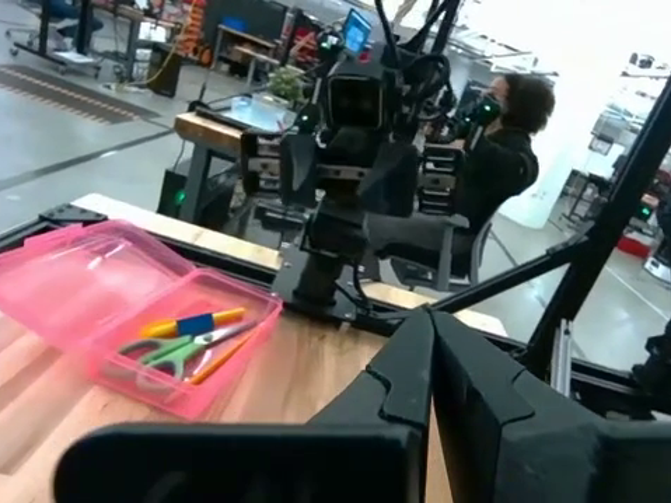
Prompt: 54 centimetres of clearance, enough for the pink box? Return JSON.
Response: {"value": true}

